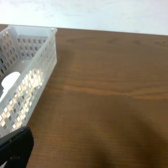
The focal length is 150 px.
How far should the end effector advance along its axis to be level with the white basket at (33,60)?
Estimated 176 mm.

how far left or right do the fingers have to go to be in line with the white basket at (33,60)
For the white basket at (33,60): 116 mm to the left.

